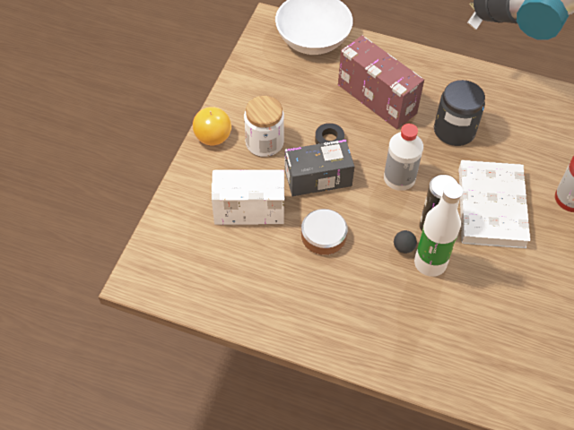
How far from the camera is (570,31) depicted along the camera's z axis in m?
2.74

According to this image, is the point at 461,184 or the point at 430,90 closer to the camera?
the point at 461,184

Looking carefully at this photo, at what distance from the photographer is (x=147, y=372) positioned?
206.8 centimetres

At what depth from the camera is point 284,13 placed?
1832 millimetres

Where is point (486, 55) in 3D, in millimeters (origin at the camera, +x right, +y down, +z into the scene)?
(639, -512, 2674)

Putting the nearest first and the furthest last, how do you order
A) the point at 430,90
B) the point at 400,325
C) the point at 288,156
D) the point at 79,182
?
the point at 400,325 < the point at 288,156 < the point at 430,90 < the point at 79,182

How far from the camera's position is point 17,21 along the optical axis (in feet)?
8.97

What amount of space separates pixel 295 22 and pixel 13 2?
134.3cm

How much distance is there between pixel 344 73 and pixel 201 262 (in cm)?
51.0

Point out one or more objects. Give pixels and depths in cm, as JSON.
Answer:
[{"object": "ball", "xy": [404, 241], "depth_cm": 151.4}]

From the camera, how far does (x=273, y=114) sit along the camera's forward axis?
1.59 meters

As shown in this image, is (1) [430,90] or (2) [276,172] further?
(1) [430,90]

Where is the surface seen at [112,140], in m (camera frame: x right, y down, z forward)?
(-0.515, -0.221, 2.467)

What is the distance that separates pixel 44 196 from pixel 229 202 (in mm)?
1018

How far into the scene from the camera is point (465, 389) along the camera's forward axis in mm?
1402

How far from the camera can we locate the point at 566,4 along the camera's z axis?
1.42 m

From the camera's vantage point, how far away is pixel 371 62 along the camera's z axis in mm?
1669

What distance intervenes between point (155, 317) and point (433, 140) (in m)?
0.66
